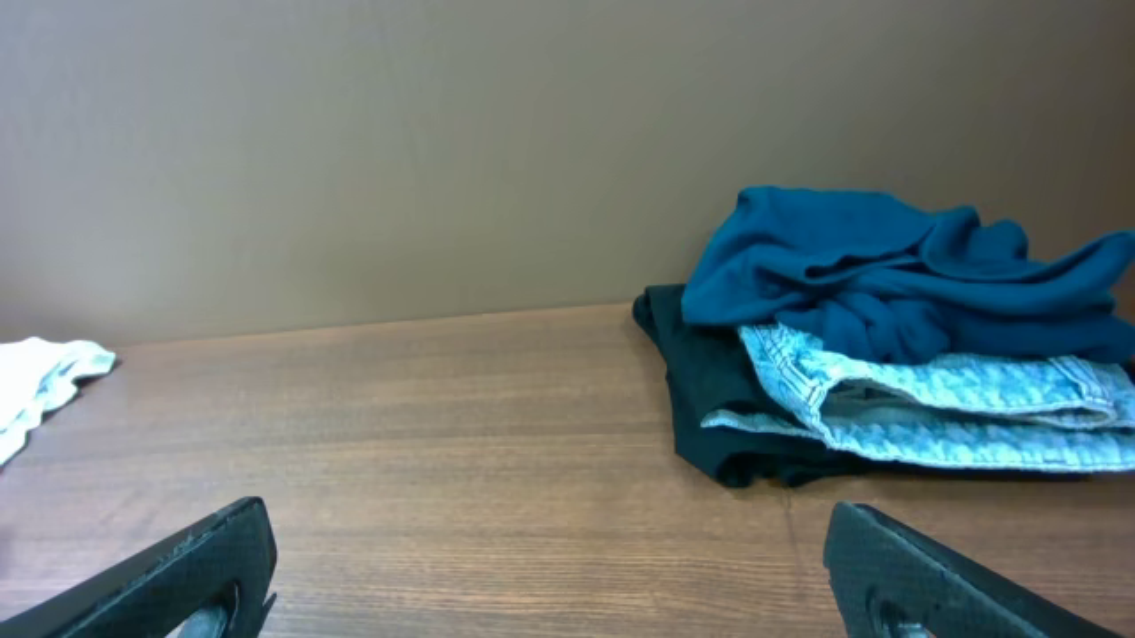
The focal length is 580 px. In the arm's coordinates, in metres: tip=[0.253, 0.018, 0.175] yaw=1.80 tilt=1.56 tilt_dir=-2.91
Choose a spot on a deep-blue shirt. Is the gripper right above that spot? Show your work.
Deep-blue shirt: pixel (887, 275)
Where the gripper would land: below the image
Error right in the image ≈ 0.201 m
Error up in the image ≈ 0.283 m
Image right, in the arm's axes = (cos(yaw), sin(yaw)) = (cos(1.80), sin(1.80)) = (-0.227, 0.974)
Image up, in the arm's axes = (-sin(yaw), cos(yaw)) = (-0.974, -0.227)
Move = error right × image right + error up × image up = 0.201 × (-0.227, 0.974) + 0.283 × (-0.974, -0.227) = (-0.321, 0.132) m
Goal = tip + move = (0.253, 0.018) + (-0.321, 0.132) = (-0.068, 0.150) m
Length of the move = √((-0.321)² + 0.132²) = 0.347 m
Lined up (within 0.02 m)? 0.347 ≥ 0.02, so no
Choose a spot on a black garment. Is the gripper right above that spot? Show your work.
Black garment: pixel (712, 408)
Where the gripper would land: below the image
Error right in the image ≈ 0.076 m
Error up in the image ≈ 0.246 m
Image right, in the arm's axes = (cos(yaw), sin(yaw)) = (cos(1.80), sin(1.80)) = (-0.227, 0.974)
Image up, in the arm's axes = (-sin(yaw), cos(yaw)) = (-0.974, -0.227)
Move = error right × image right + error up × image up = 0.076 × (-0.227, 0.974) + 0.246 × (-0.974, -0.227) = (-0.257, 0.018) m
Goal = tip + move = (0.253, 0.018) + (-0.257, 0.018) = (-0.004, 0.036) m
Length of the move = √((-0.257)² + 0.018²) = 0.258 m
Lined up (within 0.02 m)? 0.258 ≥ 0.02, so no
